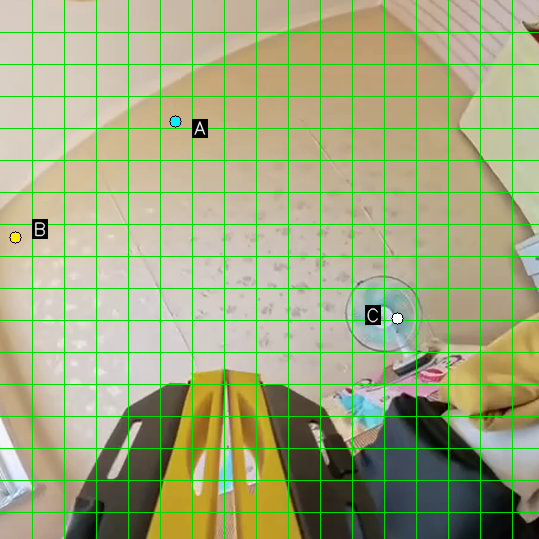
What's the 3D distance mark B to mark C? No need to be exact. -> The direct distance between mark B and mark C works out to 9 ft.
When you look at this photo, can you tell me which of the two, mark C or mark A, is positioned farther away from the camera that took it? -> Seen from the camera, of mark C and mark A the further one is mark A.
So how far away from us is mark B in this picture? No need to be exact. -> The picture puts mark B at a depth of 7 ft.
